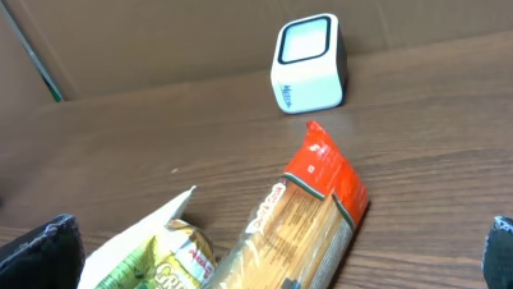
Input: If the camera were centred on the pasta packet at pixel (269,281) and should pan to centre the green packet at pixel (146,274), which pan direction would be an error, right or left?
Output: Right
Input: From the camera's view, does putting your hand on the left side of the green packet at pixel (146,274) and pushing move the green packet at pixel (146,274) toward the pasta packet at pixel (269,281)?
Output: Yes
